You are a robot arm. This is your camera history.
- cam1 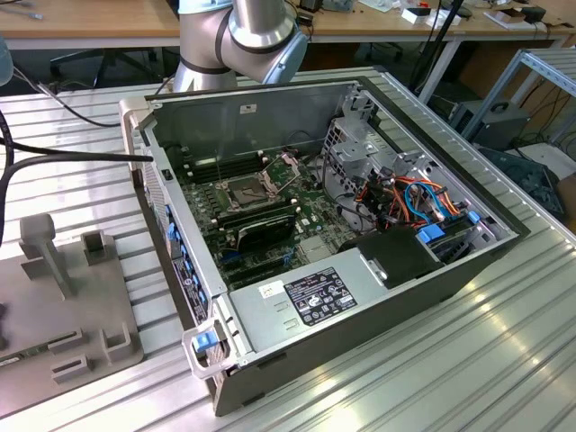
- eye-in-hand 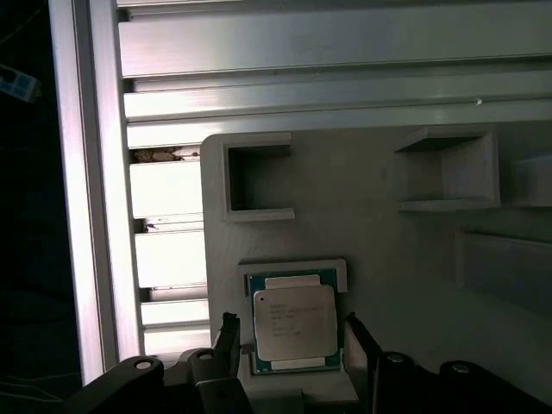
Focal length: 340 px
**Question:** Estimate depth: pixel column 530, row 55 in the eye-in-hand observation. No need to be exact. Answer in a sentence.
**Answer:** The image puts pixel column 530, row 55 in the eye-in-hand observation at a depth of 8 inches.

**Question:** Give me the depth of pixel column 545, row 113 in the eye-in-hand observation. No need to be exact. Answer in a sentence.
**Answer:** From where the picture was taken, pixel column 545, row 113 in the eye-in-hand observation is about 8 inches away.

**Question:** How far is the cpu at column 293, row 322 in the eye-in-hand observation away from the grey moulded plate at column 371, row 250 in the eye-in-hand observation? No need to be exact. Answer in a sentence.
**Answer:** The cpu at column 293, row 322 in the eye-in-hand observation and the grey moulded plate at column 371, row 250 in the eye-in-hand observation are 2 inches apart.

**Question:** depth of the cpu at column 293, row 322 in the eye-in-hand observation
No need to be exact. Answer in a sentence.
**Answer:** The image puts the cpu at column 293, row 322 in the eye-in-hand observation at a depth of 7 inches.

